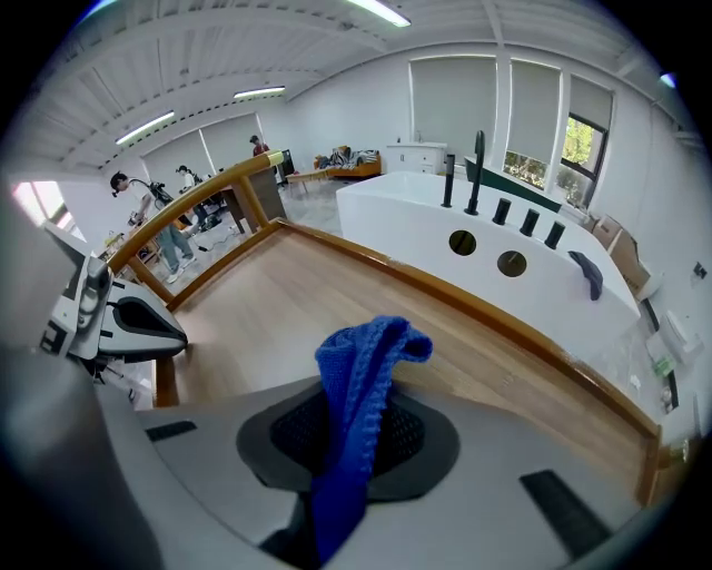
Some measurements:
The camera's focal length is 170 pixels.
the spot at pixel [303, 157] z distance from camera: 4.2 metres
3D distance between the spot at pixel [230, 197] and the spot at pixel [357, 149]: 3.2 metres
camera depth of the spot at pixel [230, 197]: 1.7 metres
